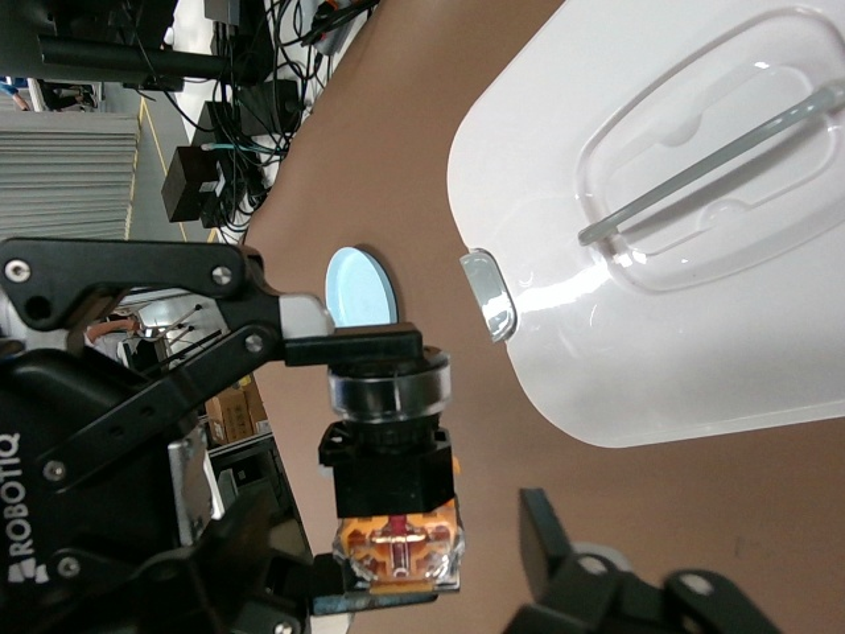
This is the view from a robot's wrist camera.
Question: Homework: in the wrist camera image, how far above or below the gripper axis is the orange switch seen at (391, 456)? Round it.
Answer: Approximately 2 cm up.

